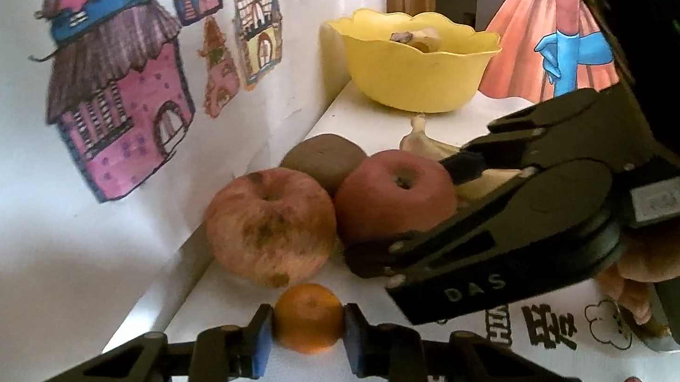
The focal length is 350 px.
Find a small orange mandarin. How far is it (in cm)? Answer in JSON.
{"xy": [308, 318], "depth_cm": 14.1}
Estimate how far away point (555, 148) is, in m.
0.108
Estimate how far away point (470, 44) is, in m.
0.391
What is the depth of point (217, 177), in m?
0.193
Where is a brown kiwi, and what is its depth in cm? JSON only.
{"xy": [322, 162], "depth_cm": 20.8}
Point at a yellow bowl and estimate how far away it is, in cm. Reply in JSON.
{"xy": [413, 62], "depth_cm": 31.5}
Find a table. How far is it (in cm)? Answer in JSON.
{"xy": [554, 354], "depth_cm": 14.2}
